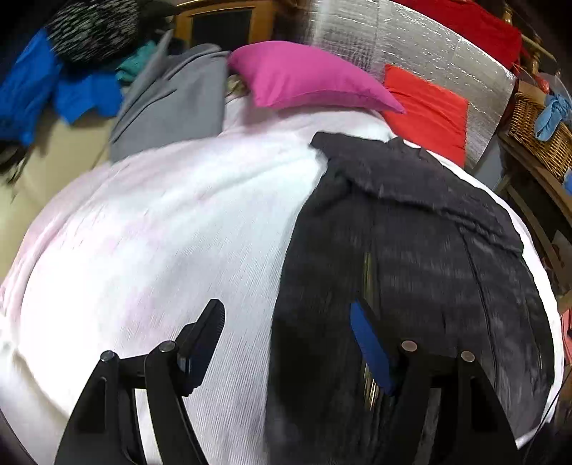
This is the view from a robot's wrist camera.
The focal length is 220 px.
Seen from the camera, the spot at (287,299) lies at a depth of 15.8 cm.
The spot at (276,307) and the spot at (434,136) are 82.1 cm apart.
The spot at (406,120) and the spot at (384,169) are 53.9 cm apart.
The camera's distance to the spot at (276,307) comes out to 15.4 cm.
